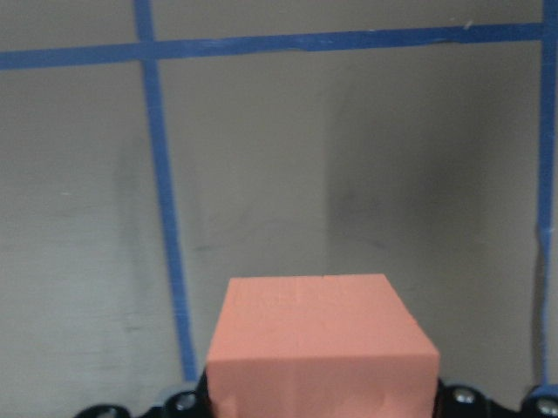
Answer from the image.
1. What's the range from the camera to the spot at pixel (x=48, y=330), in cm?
The camera is 26.2 cm from the spot at pixel (x=48, y=330).
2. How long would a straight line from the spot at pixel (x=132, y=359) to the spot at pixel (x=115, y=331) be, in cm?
Around 2.2 cm, point to point.
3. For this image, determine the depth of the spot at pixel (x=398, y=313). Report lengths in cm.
12.5 cm from the camera.
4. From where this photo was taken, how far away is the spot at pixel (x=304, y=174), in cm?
24.8 cm, roughly.
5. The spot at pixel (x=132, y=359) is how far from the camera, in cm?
About 26.7 cm from the camera.
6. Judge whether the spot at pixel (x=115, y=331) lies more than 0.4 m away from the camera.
no
